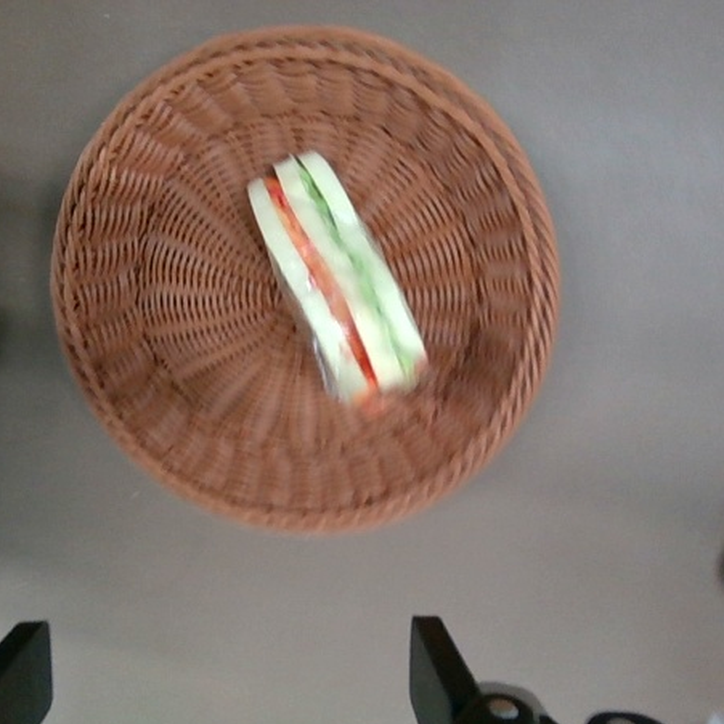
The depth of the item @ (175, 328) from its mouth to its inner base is 5 centimeters.
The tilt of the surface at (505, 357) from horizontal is 65°.
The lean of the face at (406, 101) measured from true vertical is 24°.
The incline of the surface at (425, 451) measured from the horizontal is 52°.
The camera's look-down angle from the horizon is 74°.
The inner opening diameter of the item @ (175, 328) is 27 centimeters.
